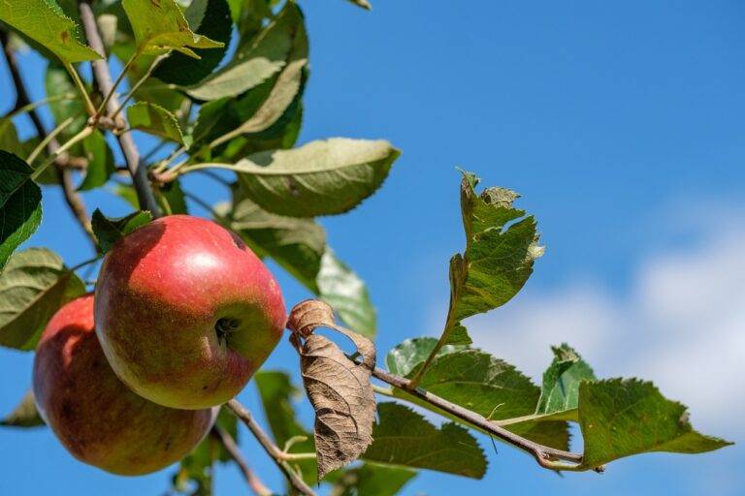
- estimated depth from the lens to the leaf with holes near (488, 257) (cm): 51.6
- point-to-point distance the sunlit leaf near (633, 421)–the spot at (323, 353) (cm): 11.9
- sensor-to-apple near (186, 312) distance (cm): 53.2
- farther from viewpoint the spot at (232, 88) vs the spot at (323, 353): spot at (232, 88)
